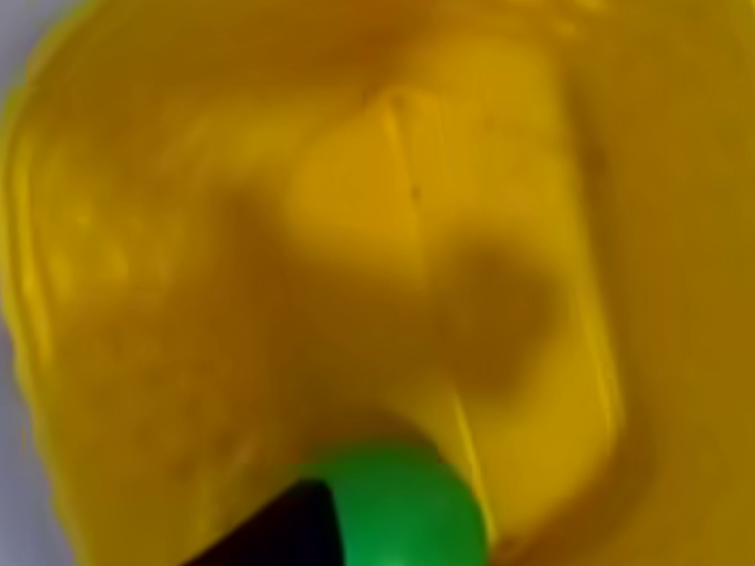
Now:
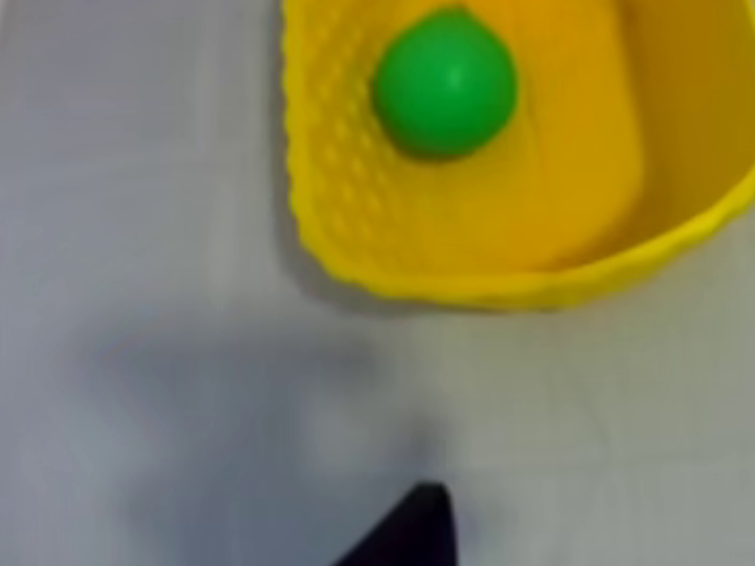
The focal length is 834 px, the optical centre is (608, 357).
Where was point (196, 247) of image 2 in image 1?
[34, 528]
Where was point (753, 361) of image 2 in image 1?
out of view
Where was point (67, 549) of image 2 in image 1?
out of view
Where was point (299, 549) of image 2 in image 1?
out of view
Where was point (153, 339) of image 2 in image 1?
out of view
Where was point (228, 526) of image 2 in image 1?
out of view
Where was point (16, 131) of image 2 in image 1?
out of view
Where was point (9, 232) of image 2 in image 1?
out of view
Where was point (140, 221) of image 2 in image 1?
out of view
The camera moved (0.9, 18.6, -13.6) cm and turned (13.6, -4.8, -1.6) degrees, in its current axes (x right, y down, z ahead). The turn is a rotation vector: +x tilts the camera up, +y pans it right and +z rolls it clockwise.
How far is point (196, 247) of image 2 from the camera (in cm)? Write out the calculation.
In image 1: (34, 528)
Lens distortion: too large to triangulate
Estimated depth ≈ 40.2 cm
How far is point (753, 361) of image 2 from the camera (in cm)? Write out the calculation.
In image 1: out of view, so can't triangulate
Estimated depth ≈ 40.9 cm
